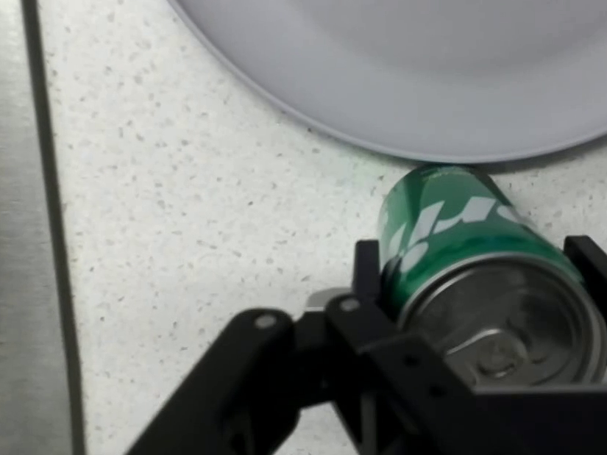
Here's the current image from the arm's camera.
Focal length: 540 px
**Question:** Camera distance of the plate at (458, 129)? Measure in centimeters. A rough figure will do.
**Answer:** 21 centimeters

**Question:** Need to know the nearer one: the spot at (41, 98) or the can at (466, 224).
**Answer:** The can at (466, 224)

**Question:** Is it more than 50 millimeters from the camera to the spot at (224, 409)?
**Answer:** Yes

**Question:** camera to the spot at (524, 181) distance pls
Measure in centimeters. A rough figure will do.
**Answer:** 22 centimeters

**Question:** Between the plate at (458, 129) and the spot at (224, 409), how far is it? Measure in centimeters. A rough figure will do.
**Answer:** 15 centimeters

